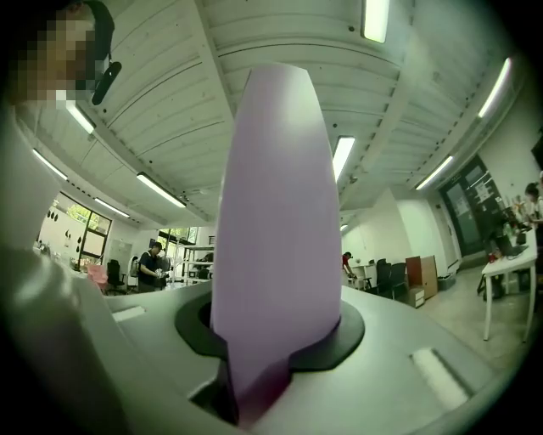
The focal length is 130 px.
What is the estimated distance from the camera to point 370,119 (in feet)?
4.134

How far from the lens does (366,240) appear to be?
11.558 ft

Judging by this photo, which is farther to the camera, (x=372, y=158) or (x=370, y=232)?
(x=370, y=232)

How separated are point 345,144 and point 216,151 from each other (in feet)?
5.827

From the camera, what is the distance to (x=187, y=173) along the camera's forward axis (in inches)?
83.20

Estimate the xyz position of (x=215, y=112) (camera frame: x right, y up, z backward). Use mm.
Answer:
(-669, 1186, -1227)

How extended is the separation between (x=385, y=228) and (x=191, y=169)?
4707 millimetres

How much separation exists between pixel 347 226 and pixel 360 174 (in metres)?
3.243

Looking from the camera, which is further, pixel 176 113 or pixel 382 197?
pixel 382 197

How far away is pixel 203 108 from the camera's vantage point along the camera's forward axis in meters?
1.147

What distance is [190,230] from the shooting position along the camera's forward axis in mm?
7403

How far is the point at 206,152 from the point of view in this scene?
5.770ft

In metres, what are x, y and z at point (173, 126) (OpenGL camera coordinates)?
(-1.307, 1.139, -1.253)

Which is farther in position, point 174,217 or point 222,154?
point 174,217

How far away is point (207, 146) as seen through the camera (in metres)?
1.661

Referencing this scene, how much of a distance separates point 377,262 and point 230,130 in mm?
4158

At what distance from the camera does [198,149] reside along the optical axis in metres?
1.672

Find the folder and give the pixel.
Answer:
[277,222]
